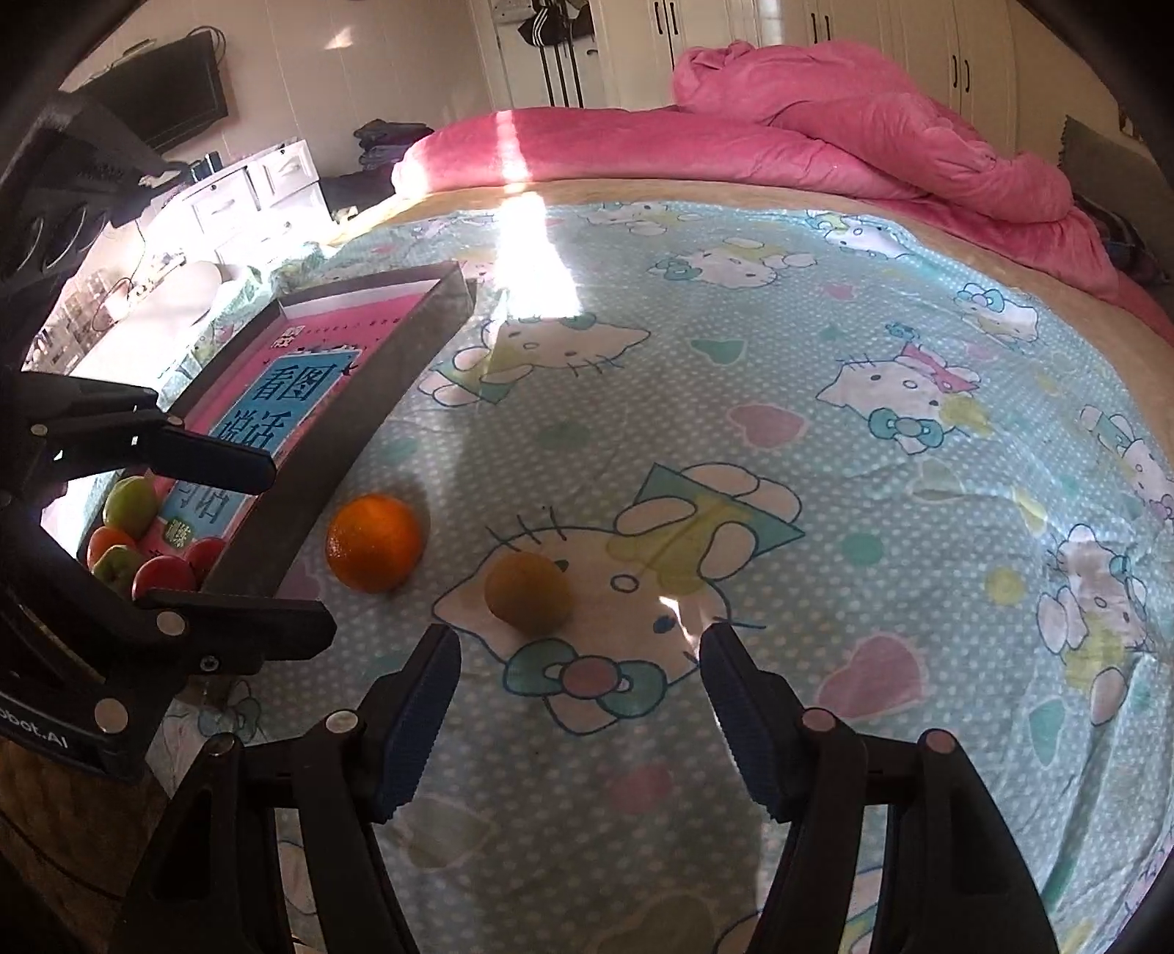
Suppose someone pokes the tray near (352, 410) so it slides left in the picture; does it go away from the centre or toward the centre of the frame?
away from the centre
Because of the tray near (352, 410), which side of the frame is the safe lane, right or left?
right
